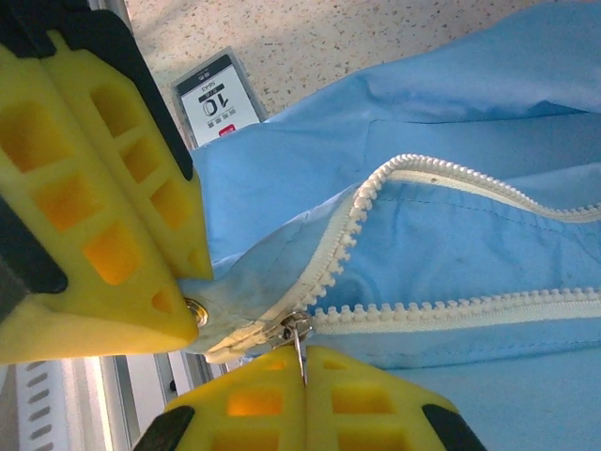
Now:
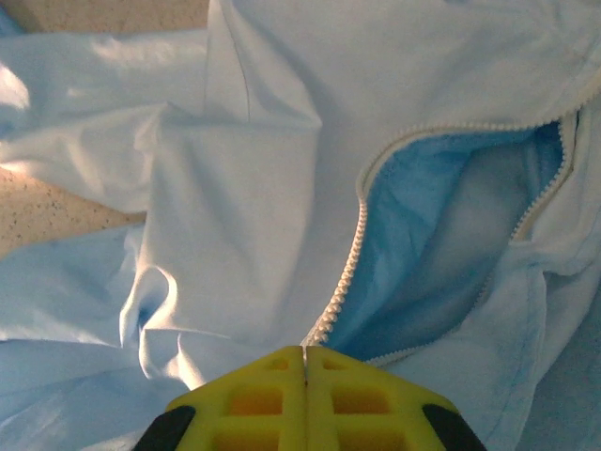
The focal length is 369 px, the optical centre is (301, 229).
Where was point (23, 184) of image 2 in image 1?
out of view
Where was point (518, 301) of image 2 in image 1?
out of view
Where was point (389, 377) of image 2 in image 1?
on the gripper
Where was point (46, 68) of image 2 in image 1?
out of view
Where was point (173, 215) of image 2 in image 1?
out of view
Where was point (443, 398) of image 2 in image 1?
on the gripper
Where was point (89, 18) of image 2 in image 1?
out of view
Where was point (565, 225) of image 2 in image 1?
out of view
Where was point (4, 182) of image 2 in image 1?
out of view
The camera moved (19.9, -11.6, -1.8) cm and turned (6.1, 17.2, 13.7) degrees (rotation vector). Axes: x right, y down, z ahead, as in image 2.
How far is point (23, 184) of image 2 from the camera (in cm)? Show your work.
Match in image 1: out of view, so can't triangulate
Depth by eye: about 28.7 cm
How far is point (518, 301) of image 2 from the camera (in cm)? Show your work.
Match in image 1: out of view, so can't triangulate
Depth by eye: about 17.5 cm
